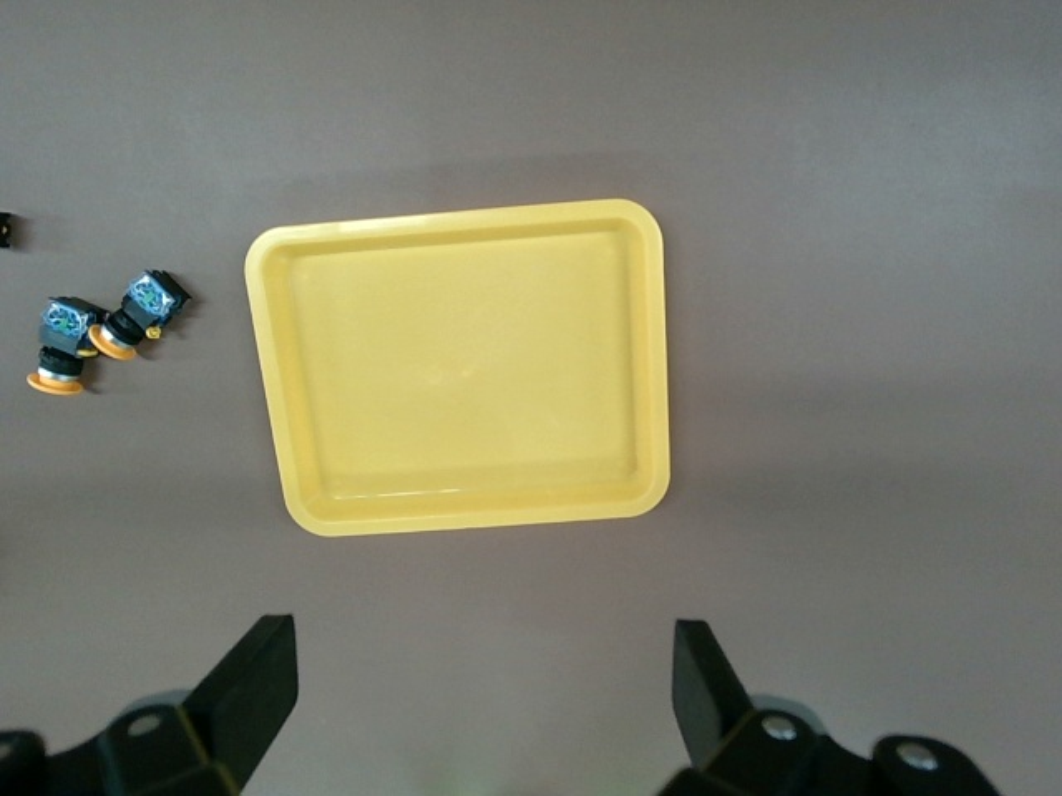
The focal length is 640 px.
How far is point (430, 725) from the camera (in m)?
0.637
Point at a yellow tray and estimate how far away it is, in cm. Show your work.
Location: (465, 367)
Endpoints: (264, 385), (668, 354)
Apparent size = √((668 - 264)² + (385 - 354)²) = 405 px
Actual size ≈ 33.4 cm
Distance from the camera = focal length · actual size / apparent size = 640 · 33.4 / 405 = 52.8 cm
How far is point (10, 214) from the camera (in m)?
0.533
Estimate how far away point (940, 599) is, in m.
0.595
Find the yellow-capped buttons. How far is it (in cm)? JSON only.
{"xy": [67, 339], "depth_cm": 52.7}
